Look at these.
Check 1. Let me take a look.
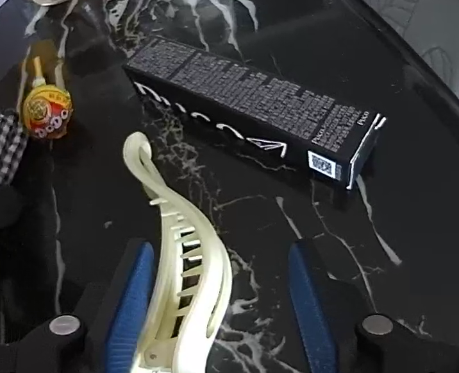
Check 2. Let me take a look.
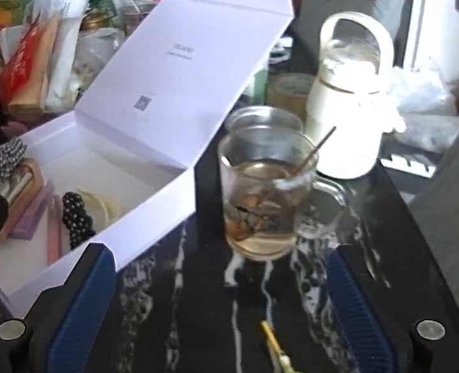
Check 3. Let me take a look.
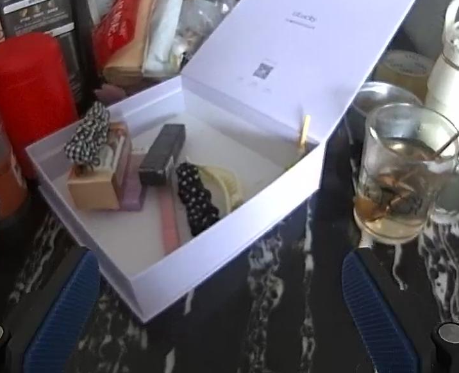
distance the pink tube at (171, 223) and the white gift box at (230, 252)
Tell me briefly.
~2.5 inches
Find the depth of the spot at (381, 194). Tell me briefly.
Roughly 12.4 inches from the viewpoint.
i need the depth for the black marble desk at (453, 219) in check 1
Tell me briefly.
Around 5.1 inches.
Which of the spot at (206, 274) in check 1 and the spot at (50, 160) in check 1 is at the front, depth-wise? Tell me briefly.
I'd say the spot at (206, 274) in check 1.
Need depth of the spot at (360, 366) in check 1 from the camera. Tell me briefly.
Estimated at 2.8 inches.
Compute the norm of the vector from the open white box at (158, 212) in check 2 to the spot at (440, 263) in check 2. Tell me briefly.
16.6 inches
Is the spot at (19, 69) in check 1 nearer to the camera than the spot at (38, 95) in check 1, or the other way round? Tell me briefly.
The spot at (38, 95) in check 1 is nearer.
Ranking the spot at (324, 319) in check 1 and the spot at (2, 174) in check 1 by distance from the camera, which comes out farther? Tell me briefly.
the spot at (2, 174) in check 1
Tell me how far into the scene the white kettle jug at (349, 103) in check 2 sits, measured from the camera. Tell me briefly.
Depth: 16.4 inches.
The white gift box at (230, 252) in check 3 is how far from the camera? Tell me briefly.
Maybe 13.5 inches.
